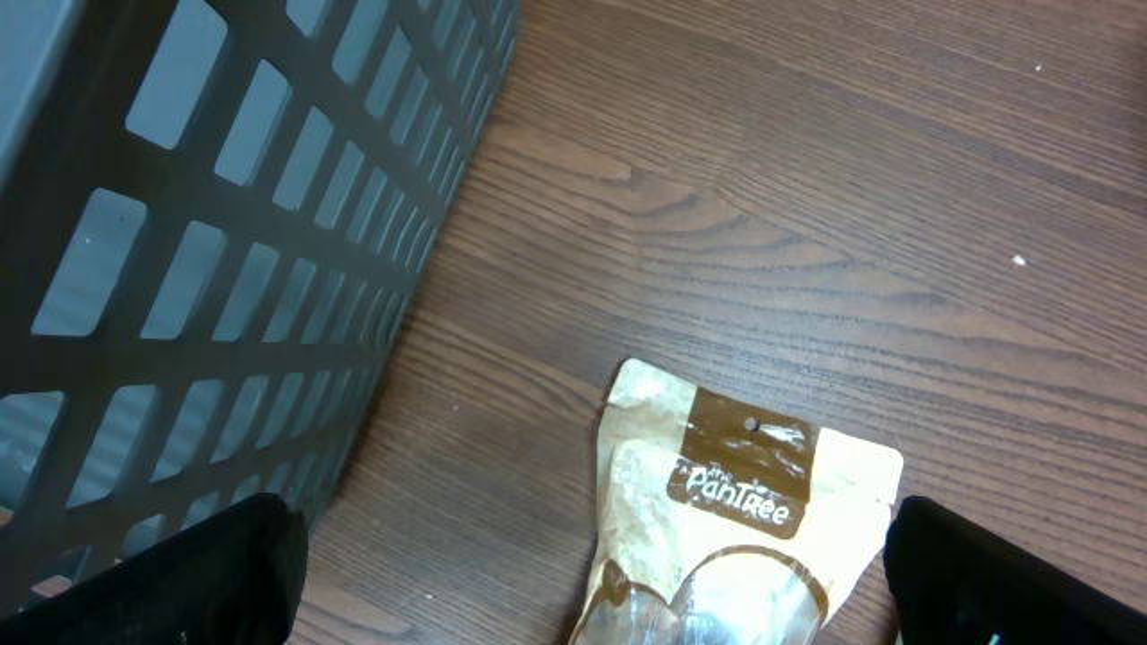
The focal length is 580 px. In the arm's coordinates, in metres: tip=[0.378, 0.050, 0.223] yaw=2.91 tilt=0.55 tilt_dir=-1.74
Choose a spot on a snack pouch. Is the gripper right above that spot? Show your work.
Snack pouch: pixel (746, 495)
Going straight down, the gripper lands at: (588, 425)
Offset right in the picture ≈ 0.082 m
Offset up in the picture ≈ -0.034 m
Picture right, in the arm's axes = (cos(yaw), sin(yaw)) = (cos(2.91), sin(2.91)) = (-0.973, 0.230)
Picture up, in the arm's axes = (-sin(yaw), cos(yaw)) = (-0.230, -0.973)
Move = offset right · picture right + offset up · picture up = 0.082 · (-0.973, 0.230) + (-0.034) · (-0.230, -0.973) = (-0.072, 0.052) m
New position = tip + move = (0.378, 0.050) + (-0.072, 0.052) = (0.306, 0.102) m
Length of the move = √((-0.072)² + 0.052²) = 0.089 m
Lined up (within 0.02 m)? 0.089 ≥ 0.02, so no
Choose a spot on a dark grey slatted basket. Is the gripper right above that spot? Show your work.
Dark grey slatted basket: pixel (241, 133)
Going straight down, the gripper lands at: (588, 425)
Offset right in the picture ≈ -0.072 m
Offset up in the picture ≈ 0.075 m
Picture right, in the arm's axes = (cos(yaw), sin(yaw)) = (cos(2.91), sin(2.91)) = (-0.973, 0.230)
Picture up, in the arm's axes = (-sin(yaw), cos(yaw)) = (-0.230, -0.973)
Move = offset right · picture right + offset up · picture up = -0.072 · (-0.973, 0.230) + 0.075 · (-0.230, -0.973) = (0.053, -0.090) m
New position = tip + move = (0.378, 0.050) + (0.053, -0.090) = (0.431, -0.040) m
Length of the move = √(0.053² + (-0.090)²) = 0.104 m
Lined up (within 0.02 m)? 0.104 ≥ 0.02, so no
